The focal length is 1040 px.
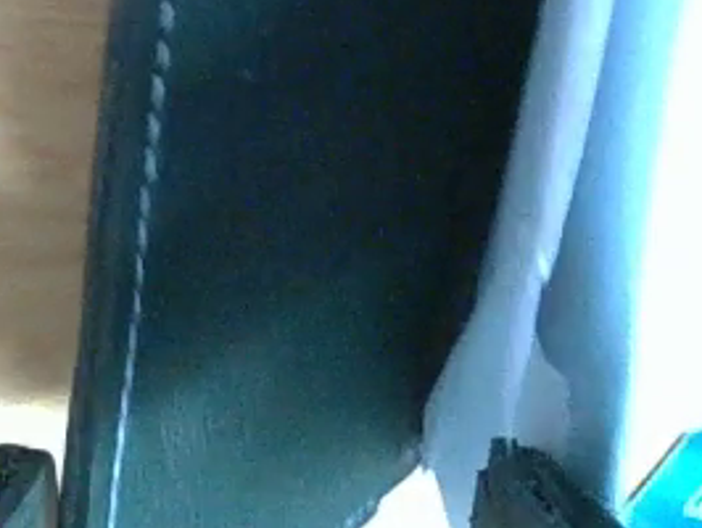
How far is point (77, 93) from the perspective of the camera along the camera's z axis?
0.315 feet

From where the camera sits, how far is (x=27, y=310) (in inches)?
4.23

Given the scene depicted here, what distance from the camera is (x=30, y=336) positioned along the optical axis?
4.31 inches

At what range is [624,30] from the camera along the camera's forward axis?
0.339 feet

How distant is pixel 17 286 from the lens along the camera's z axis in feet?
0.34

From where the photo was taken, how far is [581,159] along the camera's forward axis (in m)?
0.11
